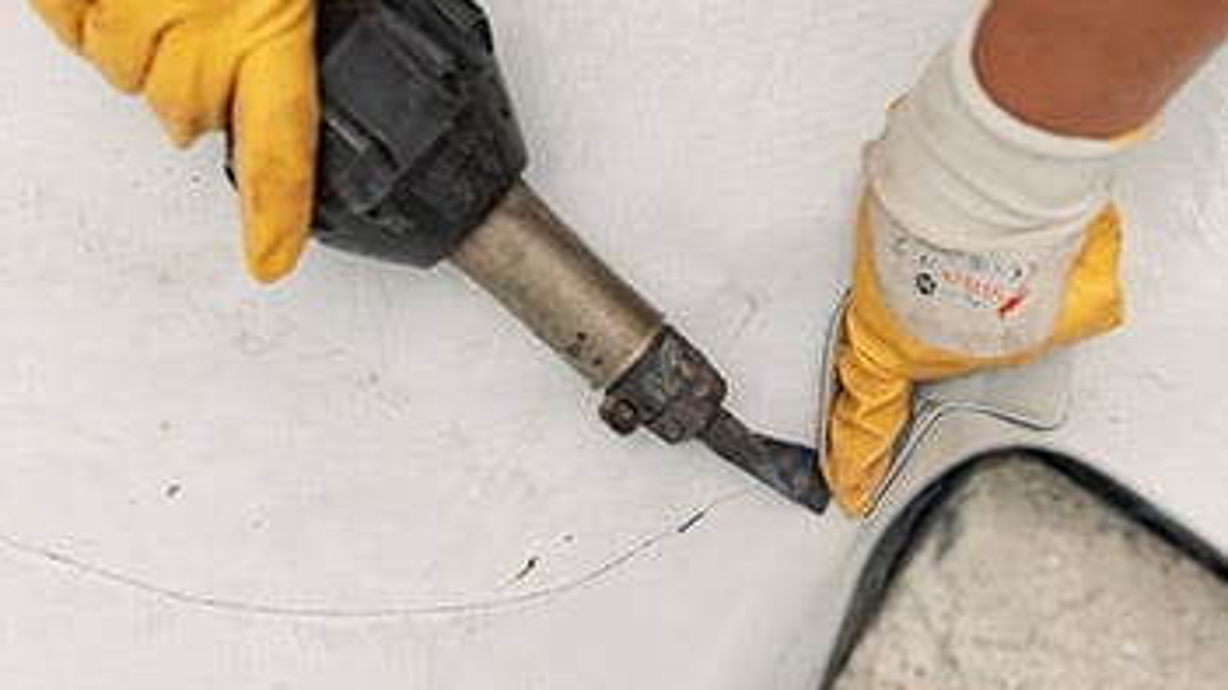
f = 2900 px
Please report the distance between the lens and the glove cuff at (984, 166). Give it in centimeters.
107.6 cm

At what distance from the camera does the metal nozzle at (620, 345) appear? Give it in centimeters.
115.6 cm

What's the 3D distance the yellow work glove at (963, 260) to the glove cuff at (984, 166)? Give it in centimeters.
5.5 cm

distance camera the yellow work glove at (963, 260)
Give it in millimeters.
1120 mm

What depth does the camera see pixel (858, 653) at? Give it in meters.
1.262 m

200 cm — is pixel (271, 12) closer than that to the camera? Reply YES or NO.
YES

